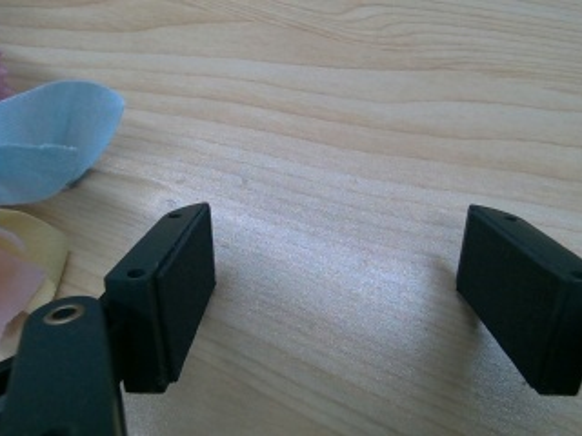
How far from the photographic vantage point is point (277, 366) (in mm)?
95

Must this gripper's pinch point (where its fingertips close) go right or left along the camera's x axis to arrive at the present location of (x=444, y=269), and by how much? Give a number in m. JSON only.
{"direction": "right", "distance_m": 0.029}

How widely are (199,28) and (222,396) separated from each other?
0.442 feet

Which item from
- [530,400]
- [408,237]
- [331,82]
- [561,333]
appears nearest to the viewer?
[561,333]

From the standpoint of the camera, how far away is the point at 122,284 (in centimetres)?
6.4

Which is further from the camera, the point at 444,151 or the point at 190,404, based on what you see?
the point at 444,151

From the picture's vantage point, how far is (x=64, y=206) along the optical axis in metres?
0.118

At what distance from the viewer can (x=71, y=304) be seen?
0.211ft

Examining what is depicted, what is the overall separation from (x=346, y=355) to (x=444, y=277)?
0.034m

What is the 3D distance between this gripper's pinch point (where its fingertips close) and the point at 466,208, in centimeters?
4.0

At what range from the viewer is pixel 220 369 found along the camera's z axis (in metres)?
0.095

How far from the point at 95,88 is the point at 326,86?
7.4 cm

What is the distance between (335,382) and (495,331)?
1.48 inches

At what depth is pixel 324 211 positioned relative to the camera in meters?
0.115

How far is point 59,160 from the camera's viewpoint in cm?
7.9

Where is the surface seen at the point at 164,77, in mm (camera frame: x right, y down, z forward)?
(-45, -51, 143)

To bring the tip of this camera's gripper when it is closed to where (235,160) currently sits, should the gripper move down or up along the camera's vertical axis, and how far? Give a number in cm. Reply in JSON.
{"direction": "up", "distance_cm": 2.4}

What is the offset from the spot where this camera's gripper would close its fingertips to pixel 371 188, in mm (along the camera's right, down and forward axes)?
(12, -15, 6)

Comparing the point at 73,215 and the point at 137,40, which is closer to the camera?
the point at 73,215

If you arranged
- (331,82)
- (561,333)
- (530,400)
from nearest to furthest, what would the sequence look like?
(561,333) < (530,400) < (331,82)

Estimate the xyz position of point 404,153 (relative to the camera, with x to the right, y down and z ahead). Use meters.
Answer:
(0.036, -0.021, 0.124)

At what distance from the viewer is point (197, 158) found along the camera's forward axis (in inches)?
4.93

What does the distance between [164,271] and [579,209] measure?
116 millimetres

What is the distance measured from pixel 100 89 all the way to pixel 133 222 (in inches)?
1.45

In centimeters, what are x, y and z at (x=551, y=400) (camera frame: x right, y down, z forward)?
(6.0, 4.2, 8.8)

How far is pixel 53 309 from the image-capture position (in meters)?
0.063
